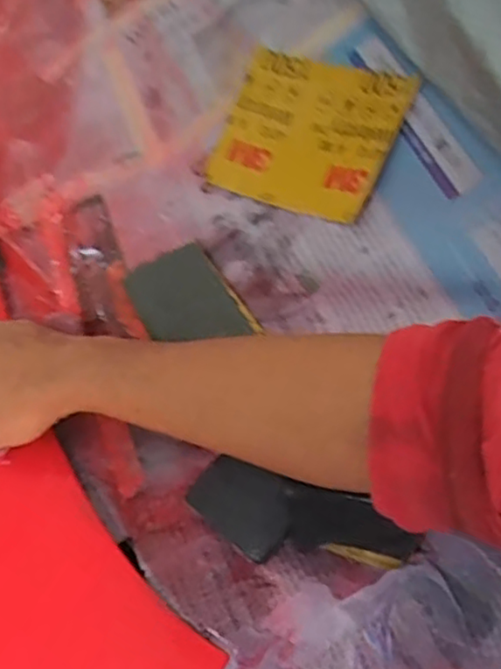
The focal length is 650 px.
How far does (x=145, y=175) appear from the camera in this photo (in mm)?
552

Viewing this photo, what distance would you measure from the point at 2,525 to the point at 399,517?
0.274m

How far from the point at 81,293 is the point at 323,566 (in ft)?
0.909

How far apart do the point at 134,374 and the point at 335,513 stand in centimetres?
14.5

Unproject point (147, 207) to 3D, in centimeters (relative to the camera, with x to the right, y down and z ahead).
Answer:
(-8.4, -10.4, 52.7)

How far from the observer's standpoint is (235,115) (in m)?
0.510

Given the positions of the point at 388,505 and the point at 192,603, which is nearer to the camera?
the point at 388,505

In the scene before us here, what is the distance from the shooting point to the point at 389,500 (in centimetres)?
31.2

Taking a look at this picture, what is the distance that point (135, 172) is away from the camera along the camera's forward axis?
55.7cm

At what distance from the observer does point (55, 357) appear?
40.7 centimetres

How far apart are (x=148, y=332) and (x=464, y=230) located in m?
0.235

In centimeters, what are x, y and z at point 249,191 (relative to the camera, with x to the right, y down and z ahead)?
(-0.1, -11.1, 50.1)

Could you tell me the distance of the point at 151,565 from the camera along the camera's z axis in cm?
41.5

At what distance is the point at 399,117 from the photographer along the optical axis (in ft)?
1.491

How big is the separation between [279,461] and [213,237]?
21.6cm

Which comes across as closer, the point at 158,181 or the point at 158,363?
the point at 158,363

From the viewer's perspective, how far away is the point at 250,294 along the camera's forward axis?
48.2 centimetres

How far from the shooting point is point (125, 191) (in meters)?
0.543

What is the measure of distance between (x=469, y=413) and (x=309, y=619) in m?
0.186

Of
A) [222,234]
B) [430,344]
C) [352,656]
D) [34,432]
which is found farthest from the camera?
[222,234]

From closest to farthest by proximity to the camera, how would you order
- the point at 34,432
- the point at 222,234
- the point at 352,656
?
1. the point at 352,656
2. the point at 34,432
3. the point at 222,234

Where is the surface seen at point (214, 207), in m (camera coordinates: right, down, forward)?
(-0.028, -0.100, 0.509)
